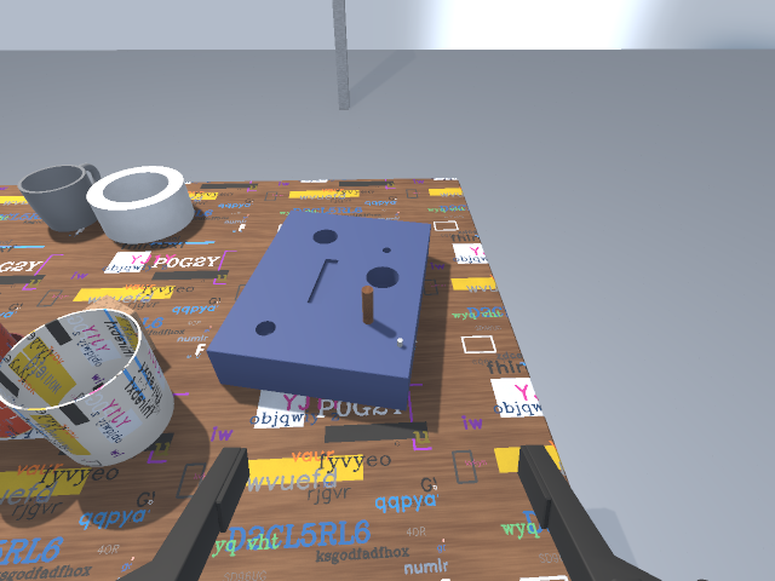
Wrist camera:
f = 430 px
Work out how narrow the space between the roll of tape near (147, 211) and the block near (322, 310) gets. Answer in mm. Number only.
151
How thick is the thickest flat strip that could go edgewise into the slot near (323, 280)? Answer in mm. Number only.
13
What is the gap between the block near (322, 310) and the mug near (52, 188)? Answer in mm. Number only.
266
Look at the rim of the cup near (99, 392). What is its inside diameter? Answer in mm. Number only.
85
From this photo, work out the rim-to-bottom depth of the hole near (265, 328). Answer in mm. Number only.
10
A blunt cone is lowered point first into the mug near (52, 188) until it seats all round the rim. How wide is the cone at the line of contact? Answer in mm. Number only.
65
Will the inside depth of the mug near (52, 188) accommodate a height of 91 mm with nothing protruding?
No
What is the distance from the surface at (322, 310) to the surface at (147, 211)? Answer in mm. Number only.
281
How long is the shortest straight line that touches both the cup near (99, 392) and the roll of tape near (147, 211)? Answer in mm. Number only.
211
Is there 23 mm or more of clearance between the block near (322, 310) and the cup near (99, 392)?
Yes
